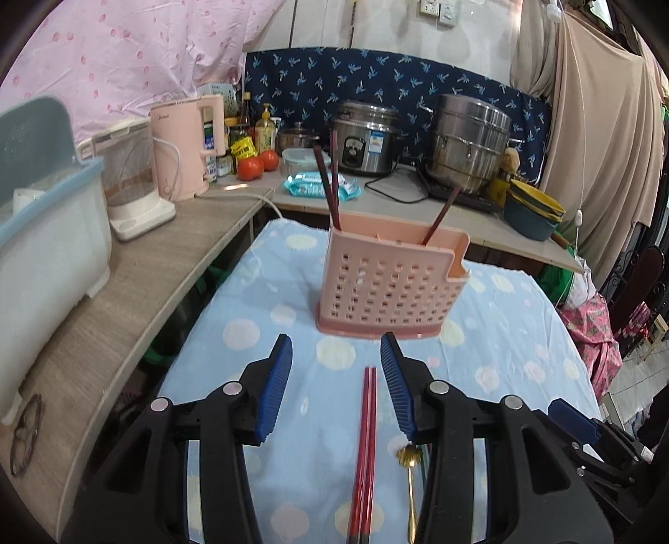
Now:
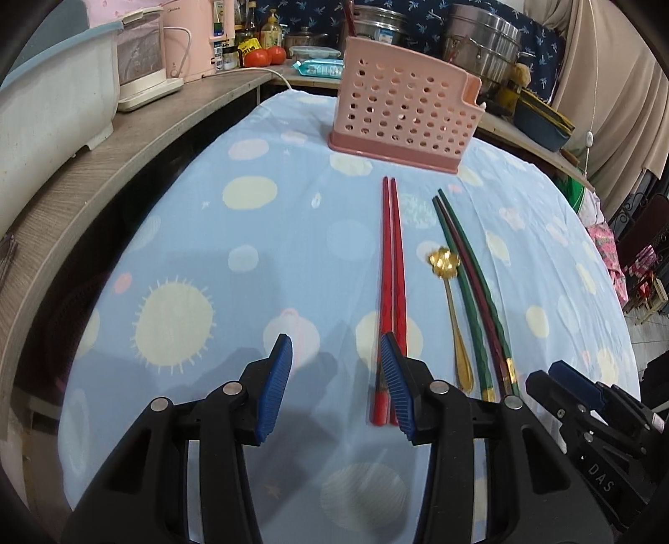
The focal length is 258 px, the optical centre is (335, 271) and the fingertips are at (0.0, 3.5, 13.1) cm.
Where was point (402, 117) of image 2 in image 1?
[386, 303]
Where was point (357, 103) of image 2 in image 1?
[341, 294]
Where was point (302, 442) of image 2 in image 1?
out of view
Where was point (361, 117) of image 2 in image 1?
[345, 306]
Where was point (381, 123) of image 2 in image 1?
[365, 310]
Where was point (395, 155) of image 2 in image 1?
[379, 332]
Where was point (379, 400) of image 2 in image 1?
out of view
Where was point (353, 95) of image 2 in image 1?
[337, 287]
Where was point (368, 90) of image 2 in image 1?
[351, 283]
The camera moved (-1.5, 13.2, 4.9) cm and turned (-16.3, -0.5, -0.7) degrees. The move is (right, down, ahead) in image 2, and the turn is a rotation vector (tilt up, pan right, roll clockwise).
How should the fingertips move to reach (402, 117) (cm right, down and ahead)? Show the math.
In image 1: (386, 303)
Lens distortion: too large to triangulate
Depth by eye: about 25.8 cm
Right of the camera: about 8.0 cm
Down from the camera: about -18.2 cm
From the fingertips = (right, down, depth) - fingertips = (8.0, -18.2, 25.8) - (0.0, 3.5, 13.1) = (8.0, -21.7, 12.7) cm
If I closed now, would that point be between the fingertips? no
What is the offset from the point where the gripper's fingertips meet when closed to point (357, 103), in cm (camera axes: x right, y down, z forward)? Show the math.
In image 1: (341, 294)
Lens distortion: too large to triangulate
Depth by eye: about 24.5 cm
Right of the camera: about 2.5 cm
Down from the camera: about -18.9 cm
From the fingertips = (right, down, depth) - fingertips = (2.5, -18.9, 24.5) - (0.0, 3.5, 13.1) = (2.5, -22.4, 11.4) cm
If I closed now, would that point be between the fingertips? no
